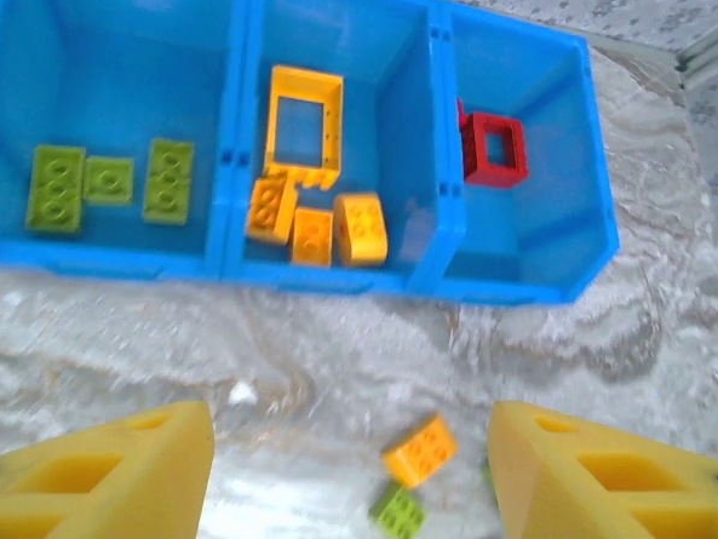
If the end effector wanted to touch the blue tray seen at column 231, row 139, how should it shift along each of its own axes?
7.5 centimeters to the left; 0.4 centimeters up; 23.2 centimeters forward.

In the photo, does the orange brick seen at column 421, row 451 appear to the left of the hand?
No.

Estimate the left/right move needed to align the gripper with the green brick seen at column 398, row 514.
3.9 centimeters to the right.

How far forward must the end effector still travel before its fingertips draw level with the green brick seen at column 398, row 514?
About 17.1 centimeters.

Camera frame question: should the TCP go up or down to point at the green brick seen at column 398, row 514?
Down.

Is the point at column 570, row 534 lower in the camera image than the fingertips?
Yes.

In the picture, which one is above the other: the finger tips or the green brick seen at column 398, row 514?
The finger tips.

